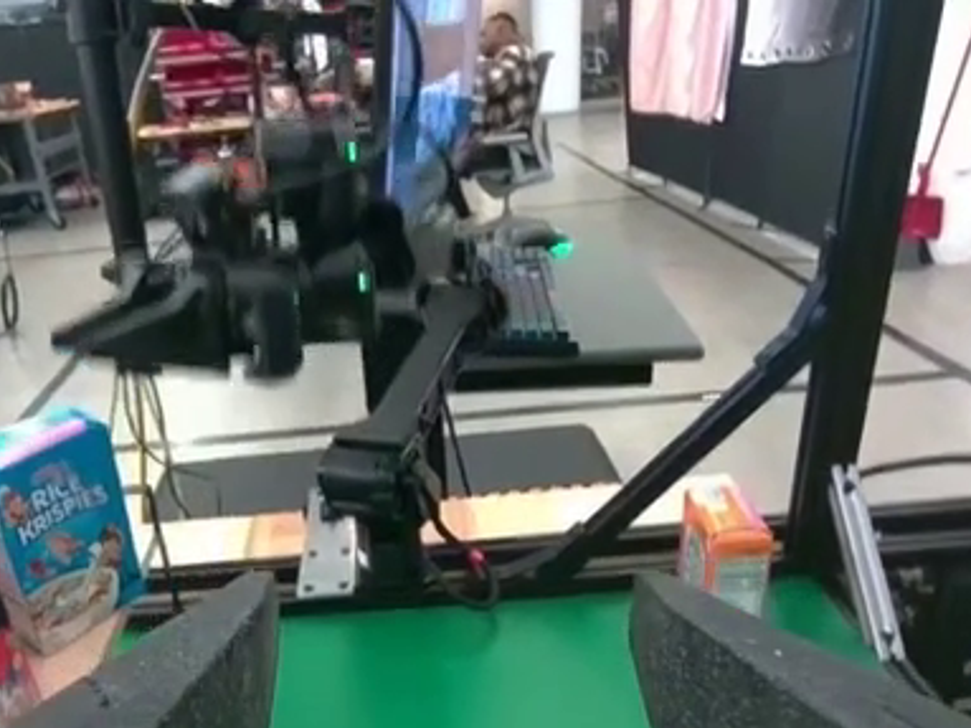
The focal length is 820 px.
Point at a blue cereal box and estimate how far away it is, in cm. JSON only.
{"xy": [34, 473], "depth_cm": 43.3}
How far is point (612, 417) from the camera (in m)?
2.83
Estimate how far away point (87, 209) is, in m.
6.09
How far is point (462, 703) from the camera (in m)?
0.60
